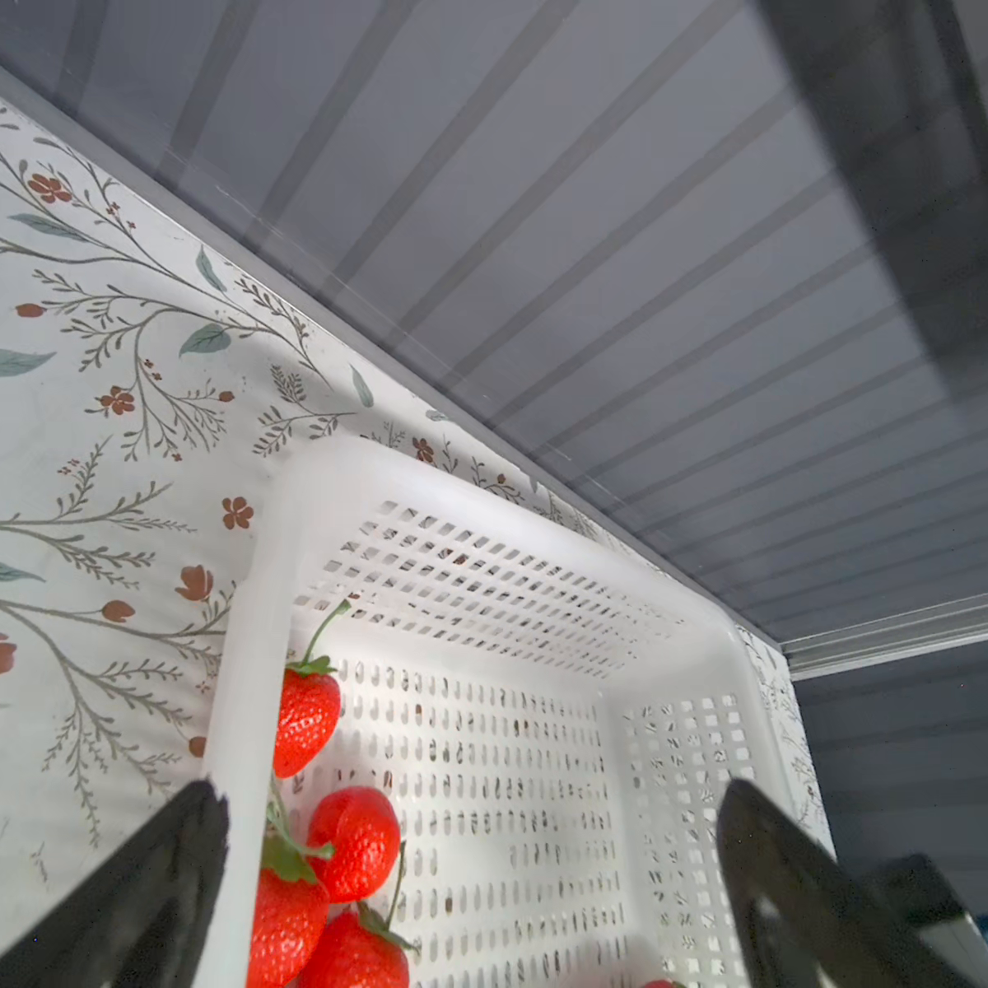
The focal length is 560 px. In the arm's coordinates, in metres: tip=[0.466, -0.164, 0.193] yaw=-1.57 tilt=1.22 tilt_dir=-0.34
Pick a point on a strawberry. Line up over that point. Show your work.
Strawberry: at (354, 814)
Going straight down, the gripper lands at: (271, 843)
Error right in the picture ≈ 0.066 m
Error up in the picture ≈ 0.018 m
Picture right, in the arm's axes = (cos(yaw), sin(yaw)) = (cos(-1.57), sin(-1.57)) = (0.001, -1.000)
Picture up, in the arm's axes = (-sin(yaw), cos(yaw)) = (1.000, 0.001)
Move = error right × picture right + error up × picture up = 0.066 × (0.001, -1.000) + 0.018 × (1.000, 0.001) = (0.018, -0.066) m
Goal = tip + move = (0.466, -0.164) + (0.018, -0.066) = (0.484, -0.230) m
Distance to move = √(0.018² + (-0.066)²) = 0.068 m
Lined up already (within 0.02 m)? 0.068 ≥ 0.02, so no
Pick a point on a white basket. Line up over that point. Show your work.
White basket: at (557, 718)
Going straight down, the gripper lands at: (271, 843)
Error right in the picture ≈ 0.236 m
Error up in the picture ≈ 0.088 m
Picture right, in the arm's axes = (cos(yaw), sin(yaw)) = (cos(-1.57), sin(-1.57)) = (0.001, -1.000)
Picture up, in the arm's axes = (-sin(yaw), cos(yaw)) = (1.000, 0.001)
Move = error right × picture right + error up × picture up = 0.236 × (0.001, -1.000) + 0.088 × (1.000, 0.001) = (0.088, -0.236) m
Goal = tip + move = (0.466, -0.164) + (0.088, -0.236) = (0.554, -0.400) m
Distance to move = √(0.088² + (-0.236)²) = 0.252 m
Lined up already (within 0.02 m)? 0.252 ≥ 0.02, so no
